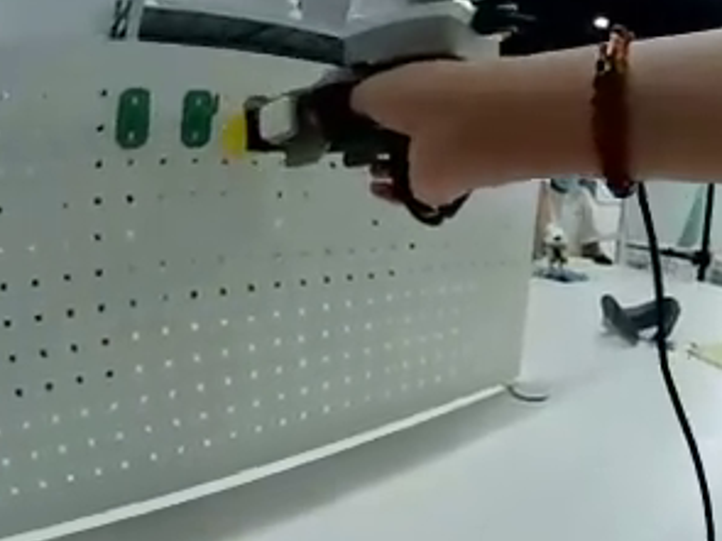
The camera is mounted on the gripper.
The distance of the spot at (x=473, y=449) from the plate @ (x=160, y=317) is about 34.0 cm.
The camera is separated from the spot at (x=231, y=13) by 211.9 cm.
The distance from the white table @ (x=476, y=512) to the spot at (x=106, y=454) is 31.4 cm.
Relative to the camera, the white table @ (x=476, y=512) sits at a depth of 39.8 cm.
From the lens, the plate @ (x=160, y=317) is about 38.5 cm away.
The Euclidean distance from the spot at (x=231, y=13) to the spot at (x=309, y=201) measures 208.7 cm.
